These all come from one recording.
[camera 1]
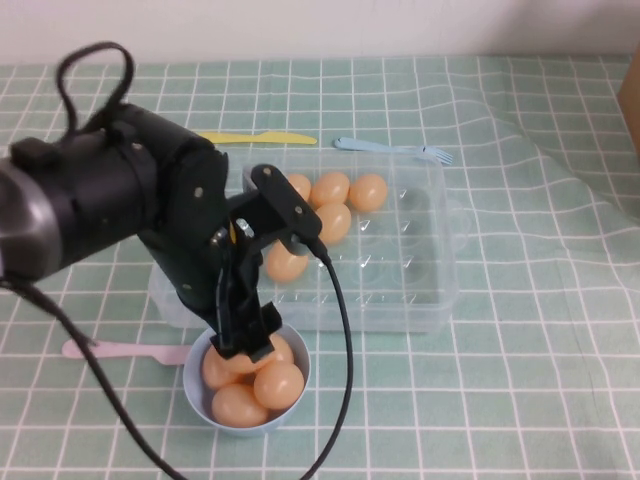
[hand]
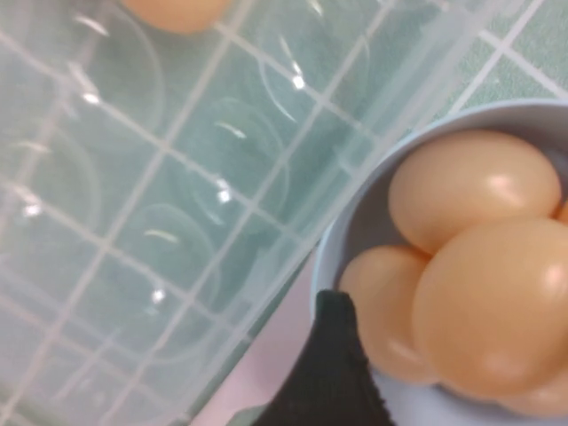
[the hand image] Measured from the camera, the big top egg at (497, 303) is 13.9 cm away.
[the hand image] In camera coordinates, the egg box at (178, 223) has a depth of 21.4 cm.
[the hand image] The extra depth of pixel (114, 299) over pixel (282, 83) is 3.1 cm.
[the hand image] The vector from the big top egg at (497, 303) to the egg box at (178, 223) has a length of 12.4 cm.
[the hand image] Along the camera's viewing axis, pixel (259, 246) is 21.3 cm out.
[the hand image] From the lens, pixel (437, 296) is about 15.0 cm away.
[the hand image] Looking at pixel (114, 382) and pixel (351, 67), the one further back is pixel (114, 382).
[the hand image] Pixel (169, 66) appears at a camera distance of 19.7 cm.
